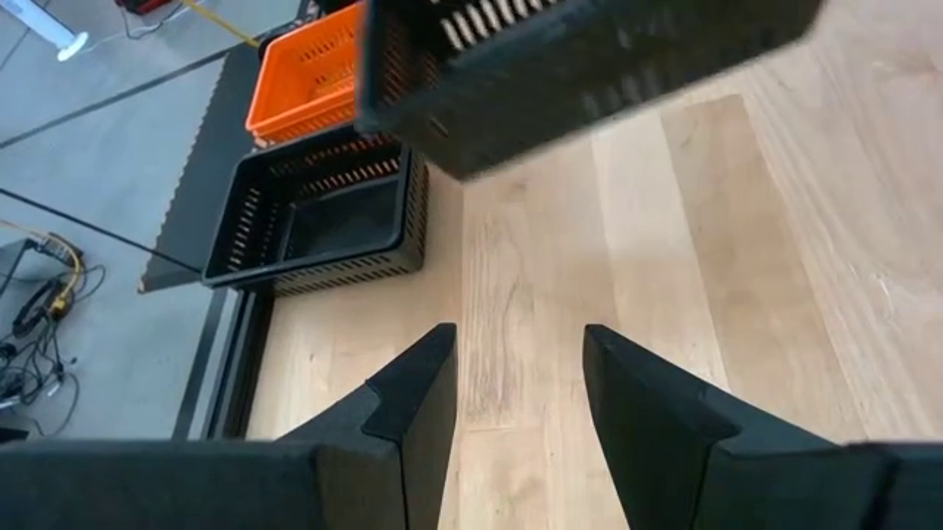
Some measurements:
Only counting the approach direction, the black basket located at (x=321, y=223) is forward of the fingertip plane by 28 cm.
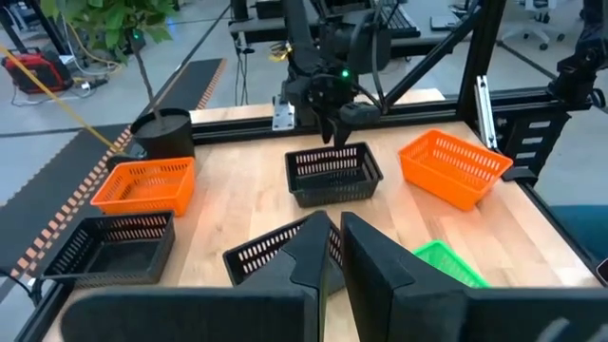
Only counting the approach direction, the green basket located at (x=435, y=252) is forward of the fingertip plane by 24 cm.
